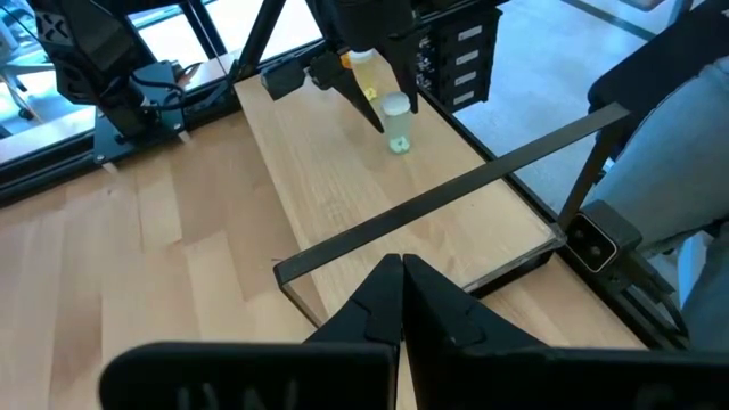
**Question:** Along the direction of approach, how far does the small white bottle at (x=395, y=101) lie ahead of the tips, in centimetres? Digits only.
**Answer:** 25.9

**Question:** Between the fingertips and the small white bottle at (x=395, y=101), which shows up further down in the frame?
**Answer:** the fingertips

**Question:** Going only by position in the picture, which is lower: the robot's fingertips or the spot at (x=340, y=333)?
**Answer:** the spot at (x=340, y=333)

